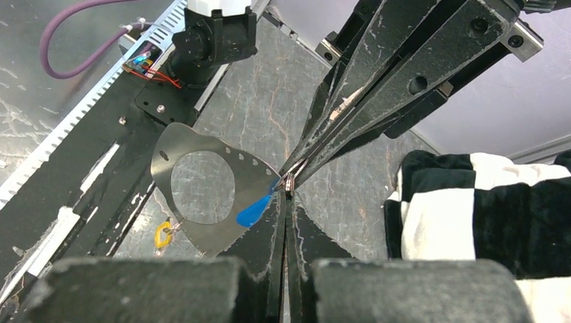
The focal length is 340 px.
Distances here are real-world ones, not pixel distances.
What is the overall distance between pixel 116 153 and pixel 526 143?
0.881 meters

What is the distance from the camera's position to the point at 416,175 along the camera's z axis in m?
0.668

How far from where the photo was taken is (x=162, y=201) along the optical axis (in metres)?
0.434

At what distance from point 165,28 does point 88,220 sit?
12.29 inches

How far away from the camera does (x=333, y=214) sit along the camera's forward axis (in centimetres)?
57.6

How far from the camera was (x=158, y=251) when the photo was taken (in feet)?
1.346

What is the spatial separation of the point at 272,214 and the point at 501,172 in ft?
2.060

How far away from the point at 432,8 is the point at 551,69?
0.697 meters

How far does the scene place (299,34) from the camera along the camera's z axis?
2.515 ft

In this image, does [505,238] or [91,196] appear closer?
[91,196]

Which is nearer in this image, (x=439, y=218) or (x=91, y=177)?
(x=91, y=177)

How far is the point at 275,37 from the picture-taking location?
65.7 cm

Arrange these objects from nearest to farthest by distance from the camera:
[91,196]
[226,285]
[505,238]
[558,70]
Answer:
[226,285], [91,196], [505,238], [558,70]

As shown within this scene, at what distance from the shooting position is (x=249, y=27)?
0.418 metres

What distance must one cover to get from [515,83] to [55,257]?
2.769 feet

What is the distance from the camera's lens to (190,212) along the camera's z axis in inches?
17.63

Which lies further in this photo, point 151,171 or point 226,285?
point 151,171

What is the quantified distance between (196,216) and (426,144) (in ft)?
2.030

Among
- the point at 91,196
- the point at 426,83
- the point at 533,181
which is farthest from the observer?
the point at 533,181

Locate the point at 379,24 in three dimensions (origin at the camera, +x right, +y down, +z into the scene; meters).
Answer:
(0.042, -0.062, 0.150)

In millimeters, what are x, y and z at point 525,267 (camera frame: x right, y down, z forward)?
(340, 150, 470)

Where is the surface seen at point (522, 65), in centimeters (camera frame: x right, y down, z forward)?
(47.2, -19.2, 66.1)

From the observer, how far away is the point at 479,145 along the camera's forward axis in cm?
85.5
